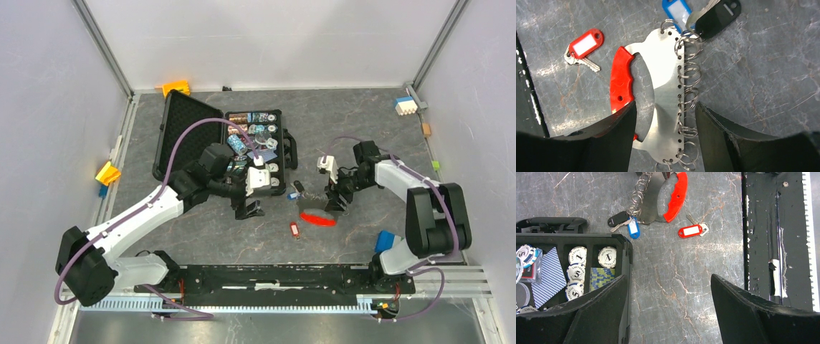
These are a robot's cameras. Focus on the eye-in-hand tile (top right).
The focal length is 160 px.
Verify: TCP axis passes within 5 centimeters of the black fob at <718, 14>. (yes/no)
no

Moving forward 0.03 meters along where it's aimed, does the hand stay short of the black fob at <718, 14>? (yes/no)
yes

